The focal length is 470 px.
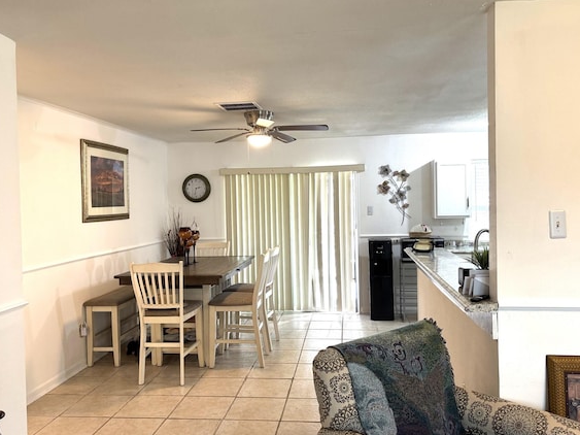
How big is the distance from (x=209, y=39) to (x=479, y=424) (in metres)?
2.11

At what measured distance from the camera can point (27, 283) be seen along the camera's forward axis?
3.54 meters

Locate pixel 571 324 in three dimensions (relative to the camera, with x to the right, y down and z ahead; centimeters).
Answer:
(121, 46, 202)

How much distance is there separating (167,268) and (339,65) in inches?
78.5

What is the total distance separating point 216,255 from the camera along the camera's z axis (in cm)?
604

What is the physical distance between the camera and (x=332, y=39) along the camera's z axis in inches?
93.5

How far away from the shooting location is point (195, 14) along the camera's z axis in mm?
2025

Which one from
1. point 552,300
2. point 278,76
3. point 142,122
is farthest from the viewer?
point 142,122

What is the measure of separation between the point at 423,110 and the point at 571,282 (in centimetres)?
265

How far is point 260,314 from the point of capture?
4.51 meters

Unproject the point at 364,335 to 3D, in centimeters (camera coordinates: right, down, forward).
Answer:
(78, 124, 496)

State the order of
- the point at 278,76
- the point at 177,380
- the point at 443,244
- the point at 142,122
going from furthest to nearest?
the point at 443,244
the point at 142,122
the point at 177,380
the point at 278,76

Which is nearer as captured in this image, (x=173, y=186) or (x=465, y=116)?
(x=465, y=116)

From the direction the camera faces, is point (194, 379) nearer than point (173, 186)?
Yes

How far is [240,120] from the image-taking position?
451 cm

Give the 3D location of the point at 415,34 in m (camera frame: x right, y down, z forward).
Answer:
(0.63, -0.91, 2.33)

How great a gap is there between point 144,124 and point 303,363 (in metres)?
2.80

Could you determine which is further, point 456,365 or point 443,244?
point 443,244

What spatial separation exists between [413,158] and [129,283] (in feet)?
12.2

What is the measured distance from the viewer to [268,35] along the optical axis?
2.30m

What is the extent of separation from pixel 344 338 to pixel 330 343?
259 mm

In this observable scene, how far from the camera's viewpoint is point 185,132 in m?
5.32

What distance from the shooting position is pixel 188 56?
2.58 metres
